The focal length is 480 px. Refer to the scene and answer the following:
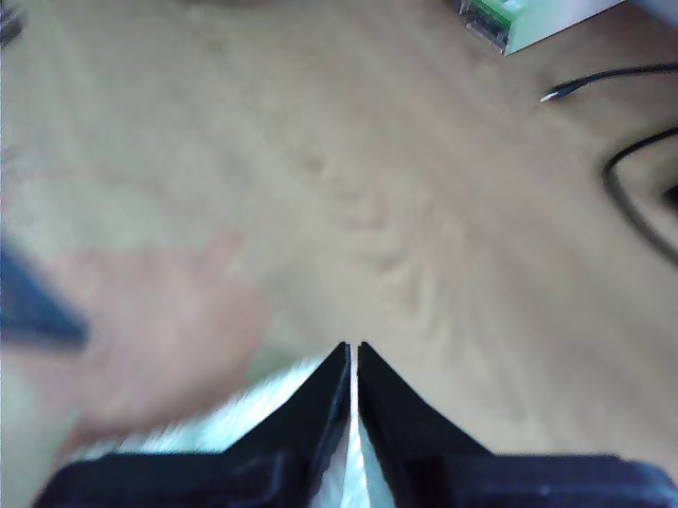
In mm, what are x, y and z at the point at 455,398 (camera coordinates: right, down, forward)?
(52, 68, 231)

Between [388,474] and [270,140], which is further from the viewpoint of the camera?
[270,140]

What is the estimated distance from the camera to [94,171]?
32.0 centimetres

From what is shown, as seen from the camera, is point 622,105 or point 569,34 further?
point 569,34

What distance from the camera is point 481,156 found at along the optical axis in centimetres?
31.6

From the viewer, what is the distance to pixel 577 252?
0.893 feet

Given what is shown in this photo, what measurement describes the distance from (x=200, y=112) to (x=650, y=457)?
0.337 m

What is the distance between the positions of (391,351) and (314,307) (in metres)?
0.048

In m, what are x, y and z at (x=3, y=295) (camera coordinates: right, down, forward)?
(-0.094, 0.011, 0.132)

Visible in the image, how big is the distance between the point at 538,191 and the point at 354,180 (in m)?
0.115

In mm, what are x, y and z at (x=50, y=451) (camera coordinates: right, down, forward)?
(-138, 91, 224)

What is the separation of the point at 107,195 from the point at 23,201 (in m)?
0.053

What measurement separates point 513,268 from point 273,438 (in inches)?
8.50

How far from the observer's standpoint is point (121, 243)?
11.33 inches

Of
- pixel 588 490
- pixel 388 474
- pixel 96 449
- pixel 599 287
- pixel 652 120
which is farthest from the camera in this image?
pixel 652 120

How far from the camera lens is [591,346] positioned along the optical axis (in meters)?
0.242

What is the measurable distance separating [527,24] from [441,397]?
0.294 meters

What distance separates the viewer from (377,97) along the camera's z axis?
0.351 metres

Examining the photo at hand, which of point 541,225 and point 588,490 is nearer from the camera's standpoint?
point 588,490

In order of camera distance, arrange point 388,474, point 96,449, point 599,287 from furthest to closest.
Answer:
point 599,287 > point 96,449 > point 388,474

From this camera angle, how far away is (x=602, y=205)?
29.0 centimetres

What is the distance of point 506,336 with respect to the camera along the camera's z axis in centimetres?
24.7

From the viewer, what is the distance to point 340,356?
0.389 ft
